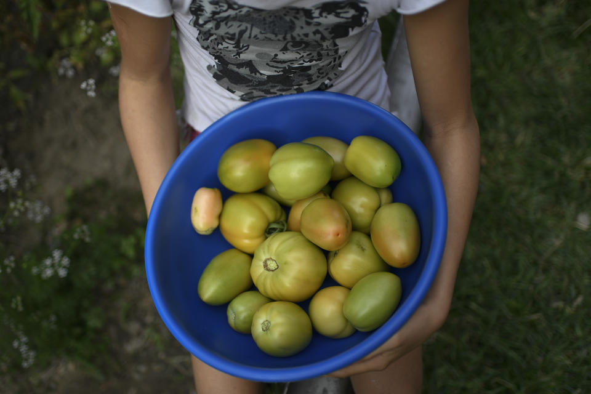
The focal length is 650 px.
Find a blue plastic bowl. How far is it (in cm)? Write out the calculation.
Position in the image: (197, 249)
Endpoints: (165, 323), (411, 131)
Size in pixels = √((411 - 165)² + (323 - 131)²) = 312 px
Actual size ≈ 33.0 cm
Depth = focal length × actual size / size in pixels = 650 × 33.0 / 312 = 68.8 cm
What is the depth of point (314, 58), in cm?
69.5
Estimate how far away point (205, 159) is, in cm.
73.5
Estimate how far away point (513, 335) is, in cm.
97.9
